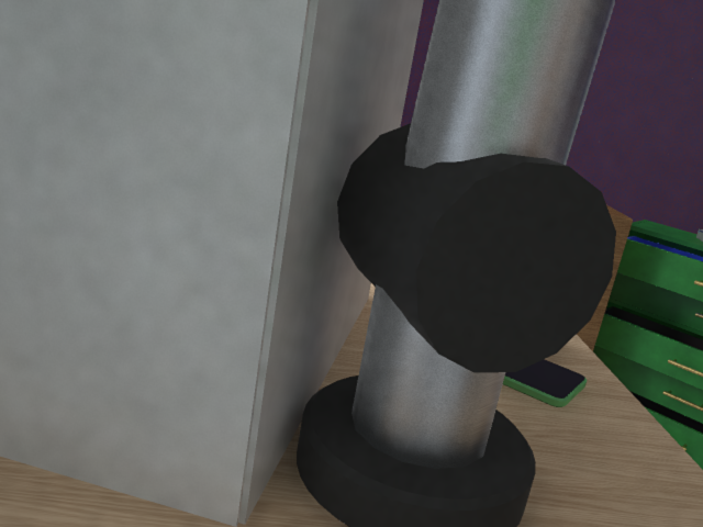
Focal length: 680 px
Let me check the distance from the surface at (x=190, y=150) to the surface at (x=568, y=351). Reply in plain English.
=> The distance separating the surface at (x=190, y=150) and the surface at (x=568, y=351) is roughly 0.477 meters.
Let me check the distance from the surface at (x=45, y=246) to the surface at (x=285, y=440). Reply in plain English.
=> The distance separating the surface at (x=45, y=246) and the surface at (x=285, y=440) is roughly 0.184 meters.
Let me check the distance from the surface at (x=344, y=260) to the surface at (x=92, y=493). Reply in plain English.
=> The distance separating the surface at (x=344, y=260) and the surface at (x=92, y=493) is roughly 0.228 meters.
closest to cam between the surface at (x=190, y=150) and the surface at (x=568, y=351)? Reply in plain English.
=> Between the surface at (x=190, y=150) and the surface at (x=568, y=351), the one more in the foreground is the surface at (x=190, y=150).
